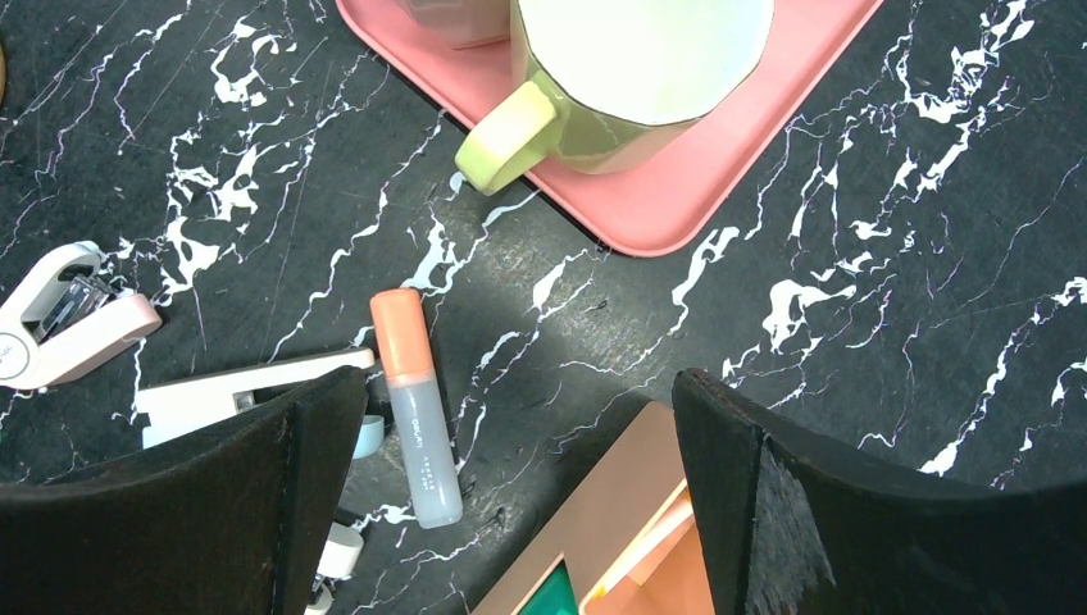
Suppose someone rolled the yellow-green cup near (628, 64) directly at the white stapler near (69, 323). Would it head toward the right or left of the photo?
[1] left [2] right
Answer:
[1]
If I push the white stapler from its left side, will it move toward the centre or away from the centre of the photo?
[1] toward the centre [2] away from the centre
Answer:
[1]
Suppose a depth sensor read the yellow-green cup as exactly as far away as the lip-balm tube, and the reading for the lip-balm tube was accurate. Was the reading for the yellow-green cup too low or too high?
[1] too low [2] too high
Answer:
[2]
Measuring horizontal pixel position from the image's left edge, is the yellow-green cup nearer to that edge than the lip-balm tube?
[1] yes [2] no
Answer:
[2]
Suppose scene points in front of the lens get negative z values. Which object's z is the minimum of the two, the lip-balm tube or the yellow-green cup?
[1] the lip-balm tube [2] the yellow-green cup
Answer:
[1]
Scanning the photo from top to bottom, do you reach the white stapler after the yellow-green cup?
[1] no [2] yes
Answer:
[2]
